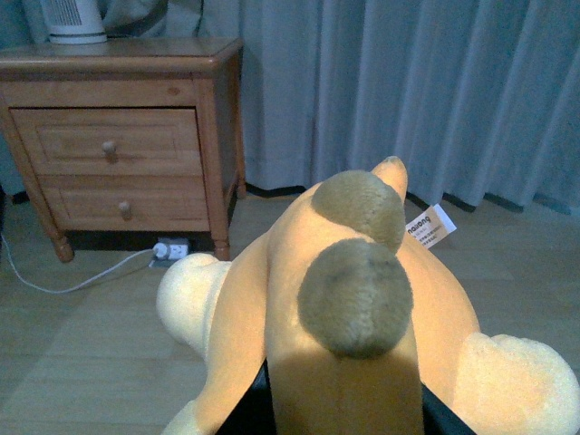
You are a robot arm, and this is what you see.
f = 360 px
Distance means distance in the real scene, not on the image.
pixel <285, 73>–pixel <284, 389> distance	41.2 inches
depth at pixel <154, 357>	27.5 inches
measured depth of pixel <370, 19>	34.9 inches
